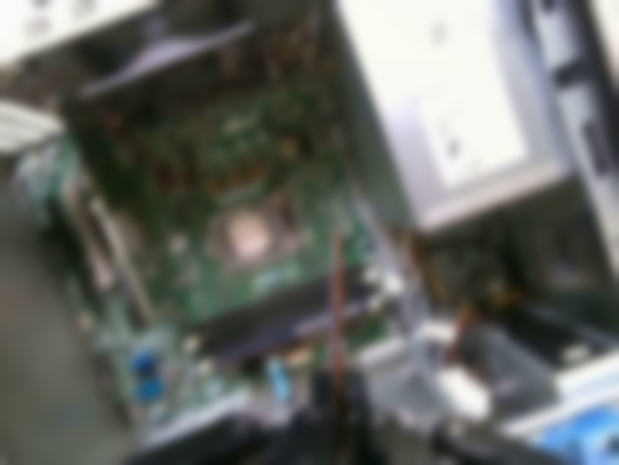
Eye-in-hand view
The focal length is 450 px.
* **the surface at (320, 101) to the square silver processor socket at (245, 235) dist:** 12.3 centimeters.
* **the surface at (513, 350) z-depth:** 27.1 centimeters.
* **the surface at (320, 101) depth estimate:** 36.3 centimeters.
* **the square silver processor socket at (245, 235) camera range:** 35.6 centimeters.
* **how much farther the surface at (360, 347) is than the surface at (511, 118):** 16.1 centimeters.
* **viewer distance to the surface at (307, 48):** 32.2 centimeters.
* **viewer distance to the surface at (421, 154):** 21.8 centimeters.
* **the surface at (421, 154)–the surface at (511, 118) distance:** 4.6 centimeters.
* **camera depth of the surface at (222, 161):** 35.7 centimeters.
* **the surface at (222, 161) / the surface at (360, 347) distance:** 19.2 centimeters.
